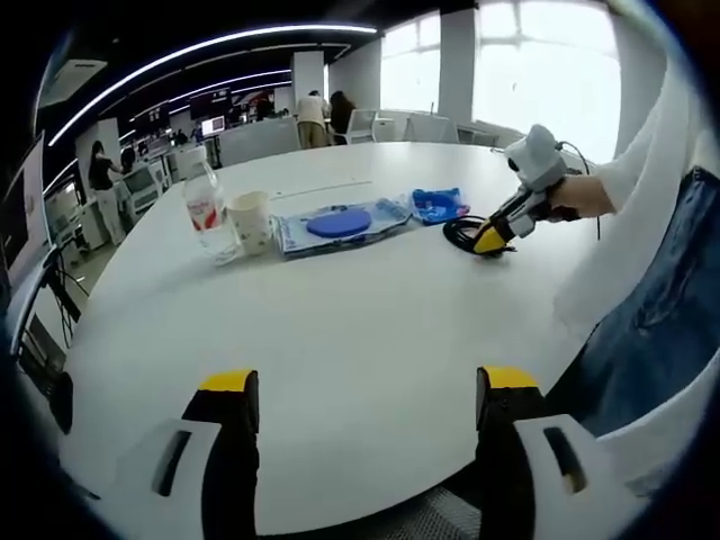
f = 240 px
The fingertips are 3 inches off the tabletop.
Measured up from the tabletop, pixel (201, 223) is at 3 inches.
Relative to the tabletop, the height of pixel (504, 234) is 2 inches.
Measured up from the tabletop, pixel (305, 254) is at 0 inches.
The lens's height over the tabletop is 8 inches.
